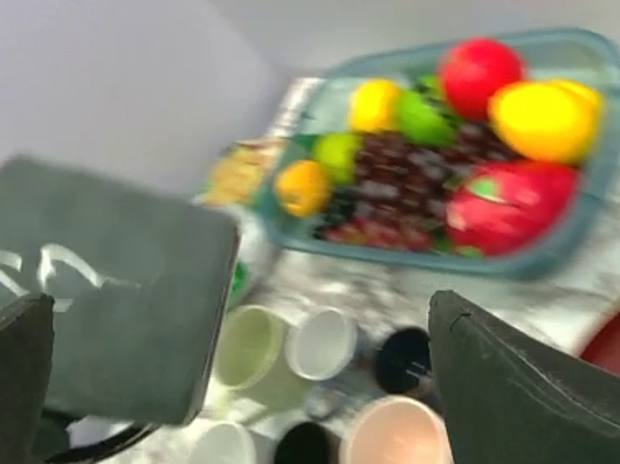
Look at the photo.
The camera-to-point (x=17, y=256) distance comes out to 200 mm.
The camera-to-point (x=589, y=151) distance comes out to 549 mm.
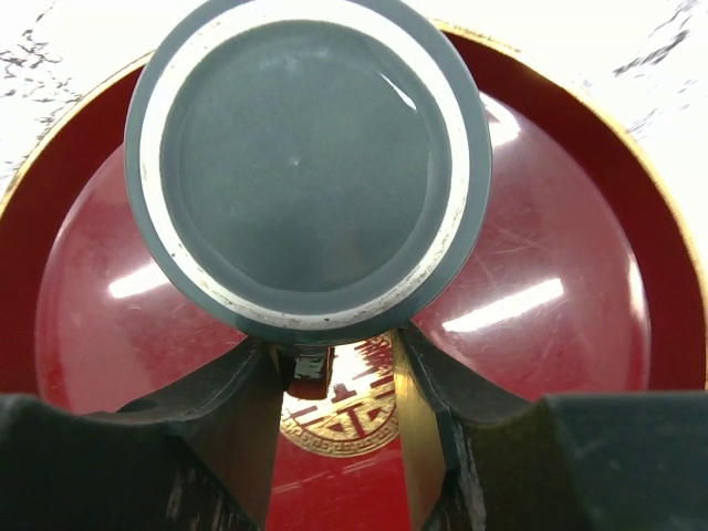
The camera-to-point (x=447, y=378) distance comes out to 88 mm.
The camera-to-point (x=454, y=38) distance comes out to 147 mm.
